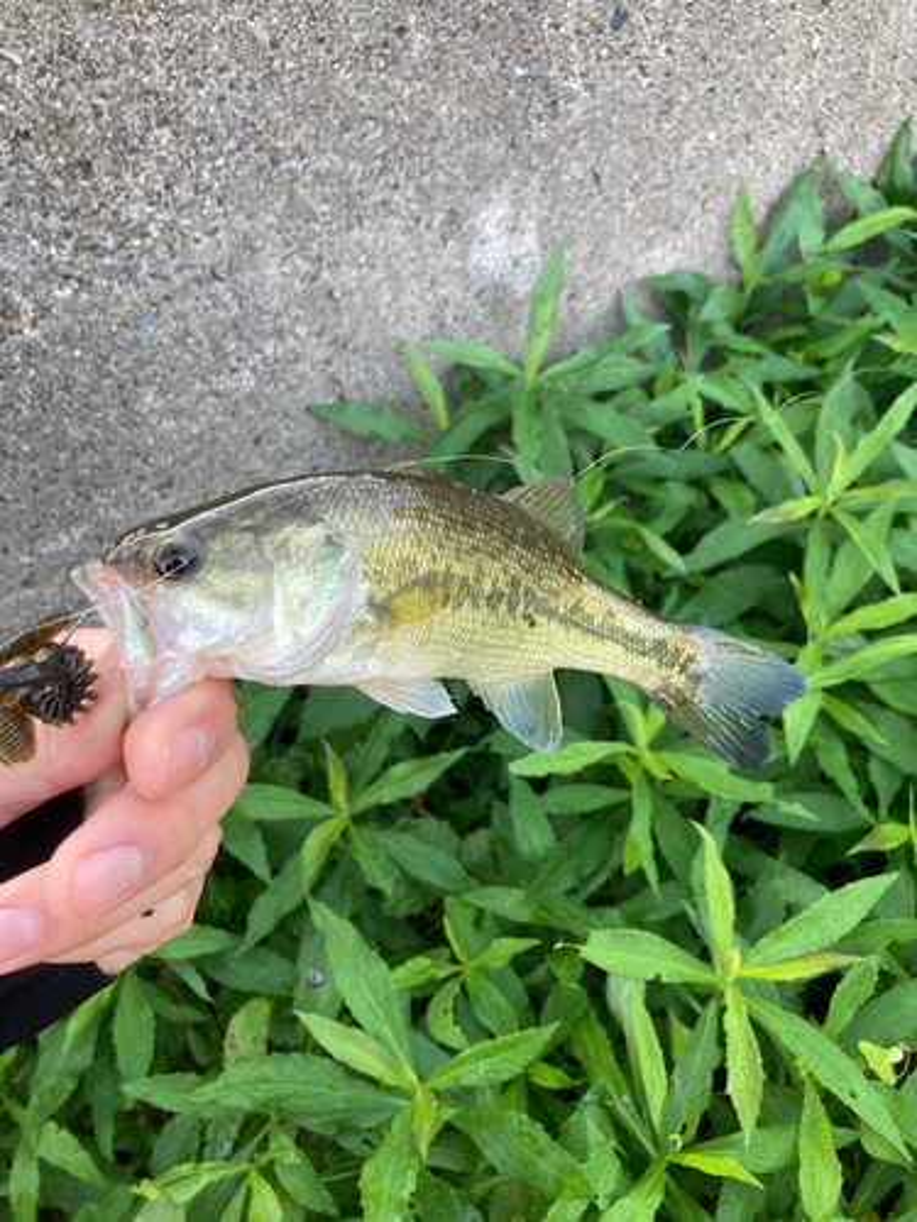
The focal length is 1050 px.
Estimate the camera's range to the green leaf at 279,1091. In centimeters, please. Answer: 39.8 centimetres
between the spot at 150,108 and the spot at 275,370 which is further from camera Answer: the spot at 275,370
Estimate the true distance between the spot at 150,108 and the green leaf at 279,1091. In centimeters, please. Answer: 40.5 centimetres
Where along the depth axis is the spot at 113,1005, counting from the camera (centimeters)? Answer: 47.1 centimetres
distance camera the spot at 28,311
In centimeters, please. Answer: 46.3 centimetres
